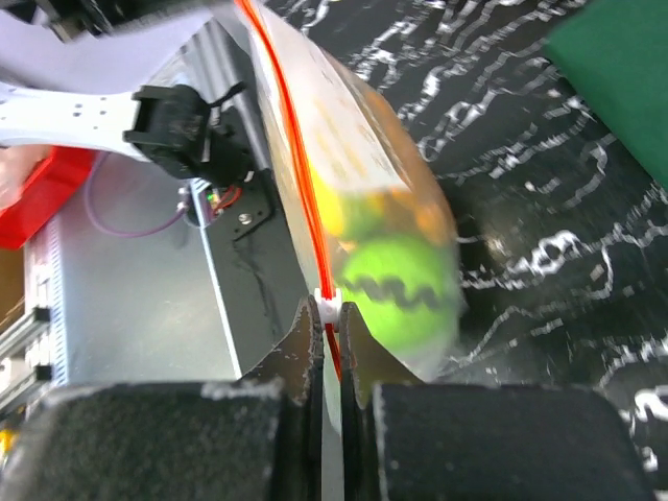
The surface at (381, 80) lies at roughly 47 cm from the camera.
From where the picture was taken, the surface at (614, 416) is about 3 cm away.
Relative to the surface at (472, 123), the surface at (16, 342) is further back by 32 cm.
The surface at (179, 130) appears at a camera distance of 43 cm.
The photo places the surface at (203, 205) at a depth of 57 cm.
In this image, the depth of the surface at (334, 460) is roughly 11 cm.
